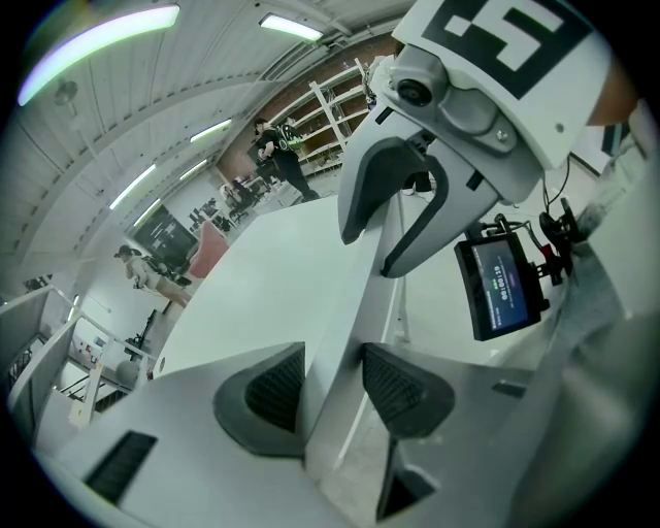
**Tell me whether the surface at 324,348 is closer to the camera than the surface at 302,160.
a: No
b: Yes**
b

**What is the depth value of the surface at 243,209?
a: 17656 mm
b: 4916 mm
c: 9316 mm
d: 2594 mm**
b

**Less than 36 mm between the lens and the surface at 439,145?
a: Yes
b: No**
b

